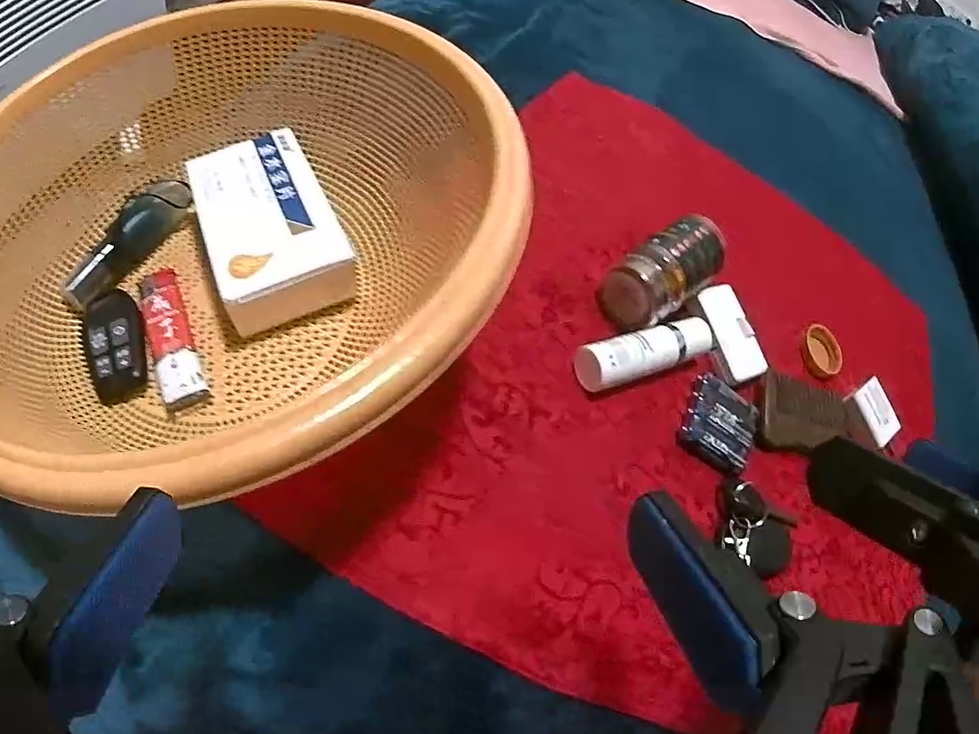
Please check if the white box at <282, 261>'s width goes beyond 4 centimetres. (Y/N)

Y

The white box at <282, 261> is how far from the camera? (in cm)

23.4 centimetres

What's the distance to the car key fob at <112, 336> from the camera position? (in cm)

23.4 centimetres

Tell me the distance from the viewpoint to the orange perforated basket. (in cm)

25.6 centimetres

